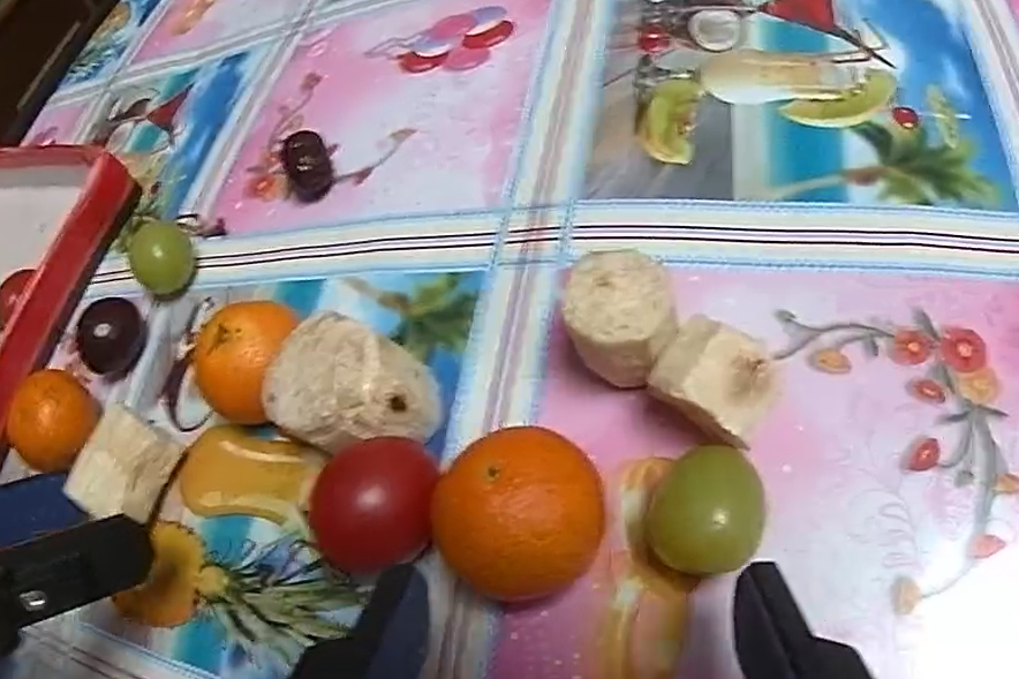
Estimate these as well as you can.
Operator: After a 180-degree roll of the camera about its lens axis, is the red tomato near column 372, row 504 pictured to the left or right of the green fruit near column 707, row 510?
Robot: right
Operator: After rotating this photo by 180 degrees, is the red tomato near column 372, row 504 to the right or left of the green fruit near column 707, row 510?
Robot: right
